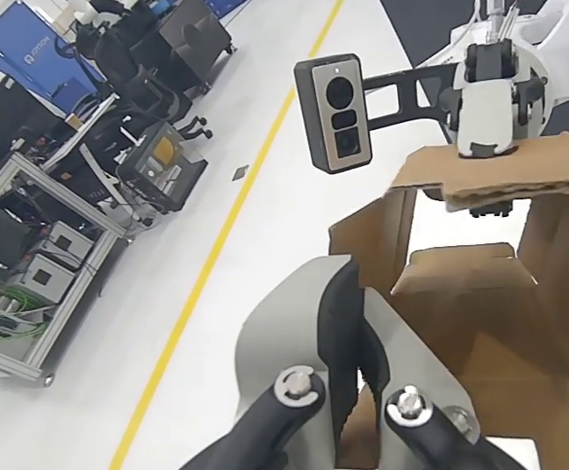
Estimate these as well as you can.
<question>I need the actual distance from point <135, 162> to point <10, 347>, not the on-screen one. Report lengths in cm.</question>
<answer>About 141.0 cm.</answer>
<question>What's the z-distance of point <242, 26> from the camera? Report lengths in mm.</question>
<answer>The depth is 5381 mm.</answer>
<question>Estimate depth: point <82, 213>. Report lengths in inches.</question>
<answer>124.5 in or so.</answer>
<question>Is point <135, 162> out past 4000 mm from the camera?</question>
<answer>no</answer>
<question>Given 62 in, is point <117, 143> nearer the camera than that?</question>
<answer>no</answer>
